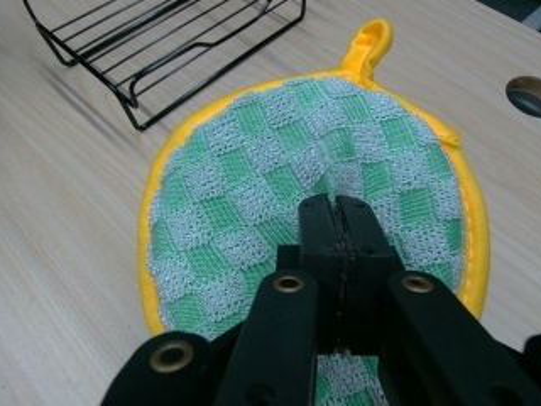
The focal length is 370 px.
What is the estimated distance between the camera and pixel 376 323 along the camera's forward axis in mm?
76

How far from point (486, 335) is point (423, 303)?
0.44 inches

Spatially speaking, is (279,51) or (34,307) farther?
(279,51)

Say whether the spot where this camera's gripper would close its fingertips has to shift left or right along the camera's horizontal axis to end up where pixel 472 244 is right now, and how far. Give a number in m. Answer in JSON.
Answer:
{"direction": "right", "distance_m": 0.058}

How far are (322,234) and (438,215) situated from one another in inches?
2.37

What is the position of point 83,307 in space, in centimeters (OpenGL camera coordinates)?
(-11.4, -6.4, -23.5)

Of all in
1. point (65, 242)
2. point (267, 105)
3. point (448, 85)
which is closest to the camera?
point (267, 105)

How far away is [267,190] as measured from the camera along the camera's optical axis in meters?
0.133

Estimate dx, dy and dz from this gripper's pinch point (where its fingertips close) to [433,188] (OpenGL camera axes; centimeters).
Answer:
(4.1, 1.2, -1.7)

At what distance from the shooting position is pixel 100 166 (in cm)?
28.5

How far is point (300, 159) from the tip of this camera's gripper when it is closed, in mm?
34

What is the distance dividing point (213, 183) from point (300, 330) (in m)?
0.087

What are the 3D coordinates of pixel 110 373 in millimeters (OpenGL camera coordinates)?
(-90, -97, -216)

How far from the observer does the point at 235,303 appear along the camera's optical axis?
116 millimetres

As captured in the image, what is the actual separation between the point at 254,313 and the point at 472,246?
0.338 ft

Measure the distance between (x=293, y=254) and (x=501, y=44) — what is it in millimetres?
363

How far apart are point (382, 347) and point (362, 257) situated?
1.9cm

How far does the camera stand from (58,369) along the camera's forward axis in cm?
21.8

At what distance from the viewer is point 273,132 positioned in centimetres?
14.4

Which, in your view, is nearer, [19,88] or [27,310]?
[27,310]

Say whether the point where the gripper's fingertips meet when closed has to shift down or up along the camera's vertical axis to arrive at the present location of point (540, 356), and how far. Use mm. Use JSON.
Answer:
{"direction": "down", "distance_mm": 18}

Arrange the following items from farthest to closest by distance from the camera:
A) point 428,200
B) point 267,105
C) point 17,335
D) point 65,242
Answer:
point 65,242 → point 17,335 → point 267,105 → point 428,200

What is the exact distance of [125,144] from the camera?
0.294 m

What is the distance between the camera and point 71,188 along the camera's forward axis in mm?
277

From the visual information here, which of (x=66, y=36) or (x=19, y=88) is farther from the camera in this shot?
(x=66, y=36)

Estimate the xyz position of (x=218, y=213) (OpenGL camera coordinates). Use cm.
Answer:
(-1.8, -0.4, -13.3)

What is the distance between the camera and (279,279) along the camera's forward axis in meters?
0.074
